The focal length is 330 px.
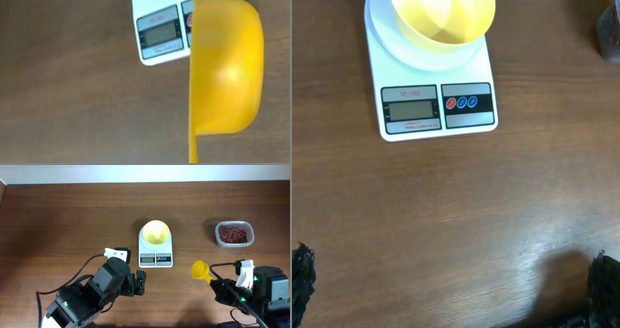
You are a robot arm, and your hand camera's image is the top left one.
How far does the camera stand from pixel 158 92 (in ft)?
1.465

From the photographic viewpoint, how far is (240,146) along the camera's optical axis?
1.175 feet

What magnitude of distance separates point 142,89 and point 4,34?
39.6 cm

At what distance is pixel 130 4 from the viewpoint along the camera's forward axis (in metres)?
0.494

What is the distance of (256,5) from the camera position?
0.359 m

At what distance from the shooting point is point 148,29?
43.9 centimetres

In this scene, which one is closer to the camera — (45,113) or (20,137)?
(45,113)

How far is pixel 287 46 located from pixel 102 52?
0.289 meters

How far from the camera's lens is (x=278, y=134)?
0.329 metres

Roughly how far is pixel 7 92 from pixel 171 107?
16.06 inches

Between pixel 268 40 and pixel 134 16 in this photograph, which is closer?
pixel 268 40

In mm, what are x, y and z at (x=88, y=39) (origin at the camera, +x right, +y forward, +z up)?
(-86, 552, 66)

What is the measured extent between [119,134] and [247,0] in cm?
25.8

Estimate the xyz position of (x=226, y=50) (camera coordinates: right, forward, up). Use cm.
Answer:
(2.7, 10.8, 1.0)

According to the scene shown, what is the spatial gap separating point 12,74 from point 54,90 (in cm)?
14.2

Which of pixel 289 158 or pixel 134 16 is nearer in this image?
pixel 289 158

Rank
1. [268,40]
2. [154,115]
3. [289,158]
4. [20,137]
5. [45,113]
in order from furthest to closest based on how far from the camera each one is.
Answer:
[20,137], [45,113], [154,115], [268,40], [289,158]

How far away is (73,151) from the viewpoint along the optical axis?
557mm

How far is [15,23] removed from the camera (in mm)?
707

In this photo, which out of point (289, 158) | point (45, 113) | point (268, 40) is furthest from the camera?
point (45, 113)

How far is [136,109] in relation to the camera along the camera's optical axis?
1.543 ft

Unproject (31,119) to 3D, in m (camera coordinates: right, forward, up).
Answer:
(-0.200, 0.642, -0.071)

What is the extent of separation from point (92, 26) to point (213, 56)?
459 millimetres
